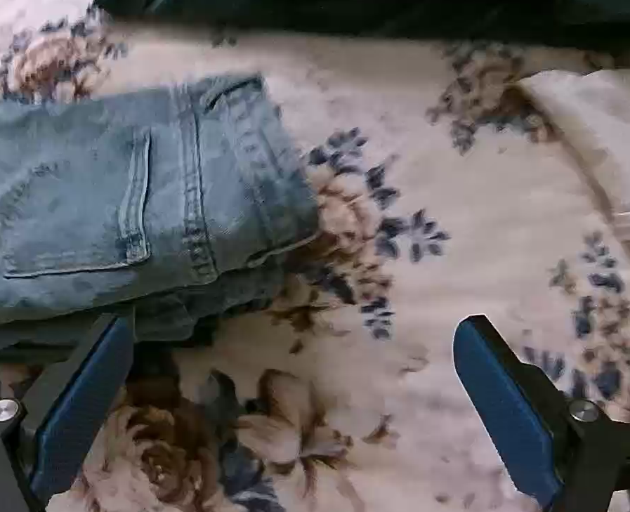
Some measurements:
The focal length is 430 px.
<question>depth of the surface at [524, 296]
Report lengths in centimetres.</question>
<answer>40.8cm or so.</answer>
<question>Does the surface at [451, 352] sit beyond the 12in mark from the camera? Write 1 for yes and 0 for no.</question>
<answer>1</answer>
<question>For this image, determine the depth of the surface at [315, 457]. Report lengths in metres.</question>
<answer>Around 0.334m.</answer>
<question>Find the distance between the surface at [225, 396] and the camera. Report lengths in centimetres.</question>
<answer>34.1cm, roughly.</answer>
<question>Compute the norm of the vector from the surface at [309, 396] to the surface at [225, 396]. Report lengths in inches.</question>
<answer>About 2.7in, straight-line.</answer>
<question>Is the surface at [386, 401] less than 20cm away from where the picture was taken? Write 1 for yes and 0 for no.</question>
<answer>0</answer>
